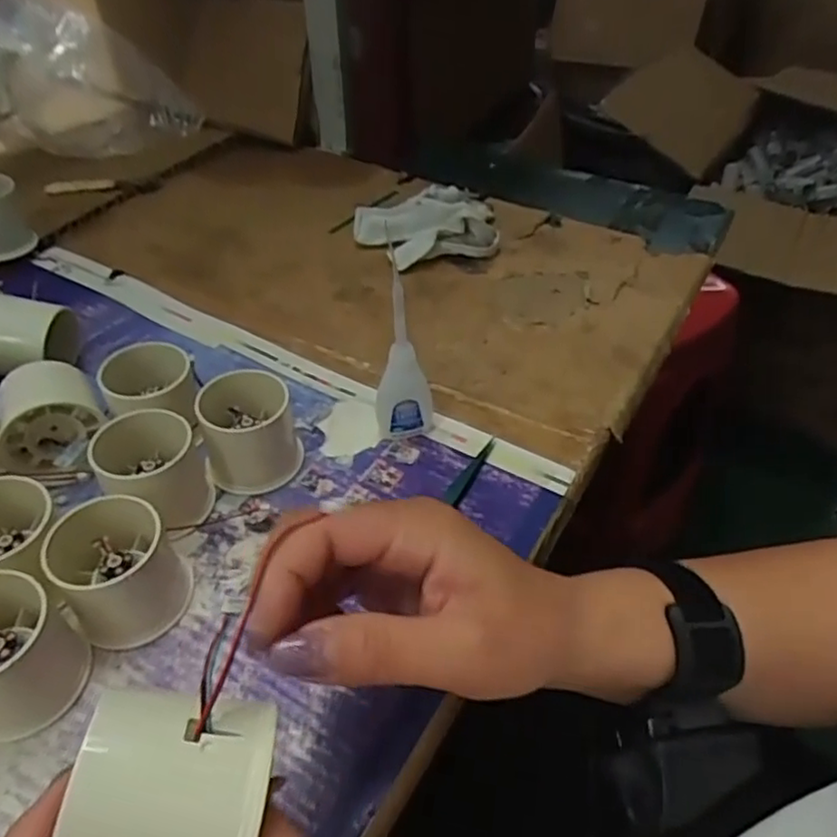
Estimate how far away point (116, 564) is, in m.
0.297
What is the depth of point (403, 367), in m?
0.369
